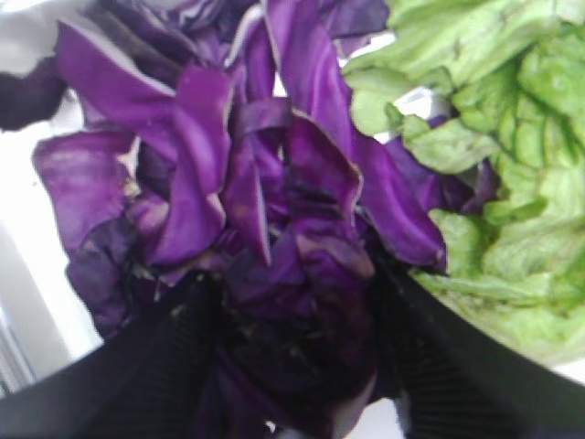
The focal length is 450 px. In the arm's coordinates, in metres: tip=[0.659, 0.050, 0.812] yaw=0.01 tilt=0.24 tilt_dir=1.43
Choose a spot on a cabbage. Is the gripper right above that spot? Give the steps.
Cabbage: at (264, 228)
Spot straight below the gripper: (297, 301)
Error right in the picture ~ -0.009 m
Error up in the picture ~ 0.022 m
Picture right, in the arm's axes = (cos(yaw), sin(yaw)) = (cos(0.01), sin(0.01)) = (1.000, 0.010)
Picture up, in the arm's axes = (-sin(yaw), cos(yaw)) = (-0.010, 1.000)
Move = error right * picture right + error up * picture up = -0.009 * (1.000, 0.010) + 0.022 * (-0.010, 1.000) = (-0.009, 0.022) m
New position = tip + move = (0.659, 0.050) + (-0.009, 0.022) = (0.650, 0.072) m
Distance to move = sqrt((-0.009)**2 + 0.022**2) = 0.024 m
Lined up (within 0.02 m)? 0.024 >= 0.02, so no
